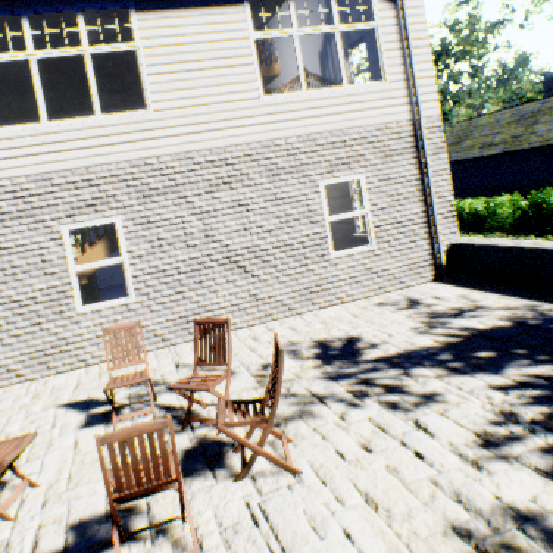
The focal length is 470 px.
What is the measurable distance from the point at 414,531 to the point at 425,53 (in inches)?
373

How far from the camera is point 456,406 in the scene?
5304 mm

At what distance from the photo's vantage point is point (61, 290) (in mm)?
8015

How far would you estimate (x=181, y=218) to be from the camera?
8619 millimetres

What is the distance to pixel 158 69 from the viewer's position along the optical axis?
814cm

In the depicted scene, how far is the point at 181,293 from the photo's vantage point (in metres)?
8.79

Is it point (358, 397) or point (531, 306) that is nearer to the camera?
point (358, 397)

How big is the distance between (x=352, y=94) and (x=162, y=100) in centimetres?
393

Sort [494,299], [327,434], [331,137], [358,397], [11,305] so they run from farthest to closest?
[331,137]
[494,299]
[11,305]
[358,397]
[327,434]

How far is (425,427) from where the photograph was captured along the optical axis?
4.99m

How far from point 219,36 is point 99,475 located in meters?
7.56

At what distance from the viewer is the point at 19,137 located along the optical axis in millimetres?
7456

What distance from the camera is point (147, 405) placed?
6.38 m

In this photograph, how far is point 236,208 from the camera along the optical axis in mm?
8972

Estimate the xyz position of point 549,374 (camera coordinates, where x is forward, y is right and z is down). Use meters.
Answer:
(5.75, 2.98, 1.03)

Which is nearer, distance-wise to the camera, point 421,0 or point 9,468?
point 9,468

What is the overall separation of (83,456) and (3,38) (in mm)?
8734

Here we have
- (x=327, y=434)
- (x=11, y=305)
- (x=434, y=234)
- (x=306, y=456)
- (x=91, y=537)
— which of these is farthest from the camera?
(x=434, y=234)

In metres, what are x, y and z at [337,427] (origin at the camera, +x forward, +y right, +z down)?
(5.20, 0.60, 1.52)

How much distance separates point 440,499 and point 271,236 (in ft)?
19.8

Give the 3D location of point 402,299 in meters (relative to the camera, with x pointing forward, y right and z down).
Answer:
(9.69, 2.42, 0.38)

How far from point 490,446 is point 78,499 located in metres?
3.75

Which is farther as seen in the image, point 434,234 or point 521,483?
point 434,234
